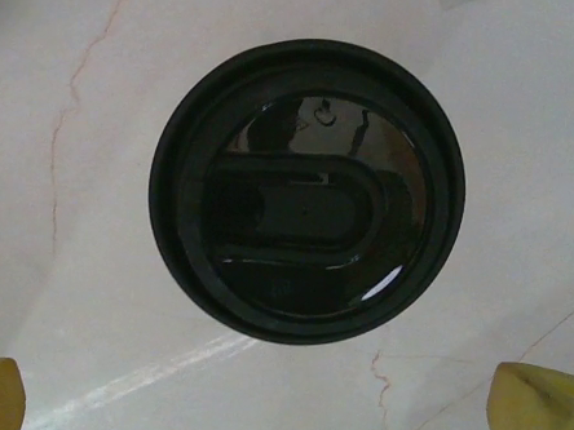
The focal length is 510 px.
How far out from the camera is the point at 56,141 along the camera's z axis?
0.238 meters

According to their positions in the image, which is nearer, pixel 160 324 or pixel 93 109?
pixel 93 109

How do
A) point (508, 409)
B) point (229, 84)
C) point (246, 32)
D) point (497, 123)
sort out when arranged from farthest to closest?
point (497, 123)
point (246, 32)
point (229, 84)
point (508, 409)

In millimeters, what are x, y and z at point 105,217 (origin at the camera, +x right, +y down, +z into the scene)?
(-91, 1, 249)

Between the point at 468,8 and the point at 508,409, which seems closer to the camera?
the point at 508,409

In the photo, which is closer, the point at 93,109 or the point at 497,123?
the point at 93,109

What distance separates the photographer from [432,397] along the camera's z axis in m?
0.289

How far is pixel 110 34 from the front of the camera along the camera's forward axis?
0.230 metres

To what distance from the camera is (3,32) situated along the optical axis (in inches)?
8.83

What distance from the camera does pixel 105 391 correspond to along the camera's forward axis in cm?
27.0

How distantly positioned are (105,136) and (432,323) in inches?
7.70

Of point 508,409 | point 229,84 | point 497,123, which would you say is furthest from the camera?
point 497,123

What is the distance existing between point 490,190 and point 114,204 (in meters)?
0.190

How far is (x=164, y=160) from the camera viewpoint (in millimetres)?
136

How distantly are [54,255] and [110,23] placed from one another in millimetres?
117

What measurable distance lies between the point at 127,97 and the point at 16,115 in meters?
0.054

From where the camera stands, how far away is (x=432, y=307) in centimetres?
27.7

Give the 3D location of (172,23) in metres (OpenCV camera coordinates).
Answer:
(-0.053, -0.089, 0.231)

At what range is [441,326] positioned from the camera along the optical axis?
280 mm

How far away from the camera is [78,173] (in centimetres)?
24.3

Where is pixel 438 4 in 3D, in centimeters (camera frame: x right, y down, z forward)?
(7.1, -9.9, 24.1)

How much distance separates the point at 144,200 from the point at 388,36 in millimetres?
142

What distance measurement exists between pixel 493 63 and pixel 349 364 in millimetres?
171
